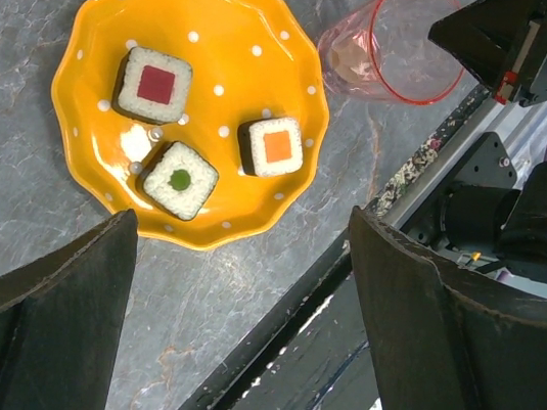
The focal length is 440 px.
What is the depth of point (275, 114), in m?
0.339
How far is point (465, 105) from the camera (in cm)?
45.8
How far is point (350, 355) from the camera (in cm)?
38.6
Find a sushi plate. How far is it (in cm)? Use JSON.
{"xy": [189, 10], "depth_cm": 30.6}
